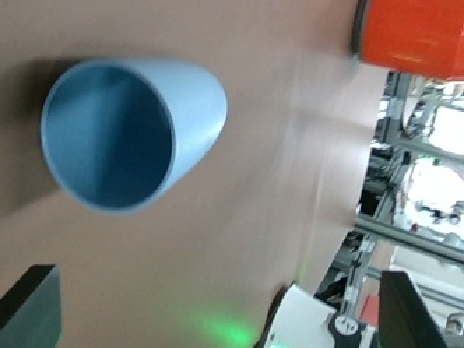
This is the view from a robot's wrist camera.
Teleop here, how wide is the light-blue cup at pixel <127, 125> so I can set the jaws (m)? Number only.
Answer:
0.09
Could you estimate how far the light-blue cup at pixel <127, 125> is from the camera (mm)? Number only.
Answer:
313
